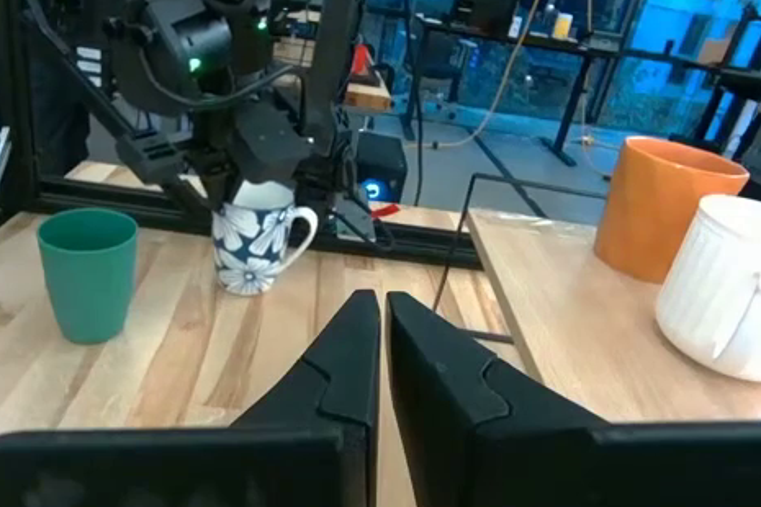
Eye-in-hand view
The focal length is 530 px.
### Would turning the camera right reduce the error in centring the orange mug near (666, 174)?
yes

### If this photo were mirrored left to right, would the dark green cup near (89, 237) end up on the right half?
yes

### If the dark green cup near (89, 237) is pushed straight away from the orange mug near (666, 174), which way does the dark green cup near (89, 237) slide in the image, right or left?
left

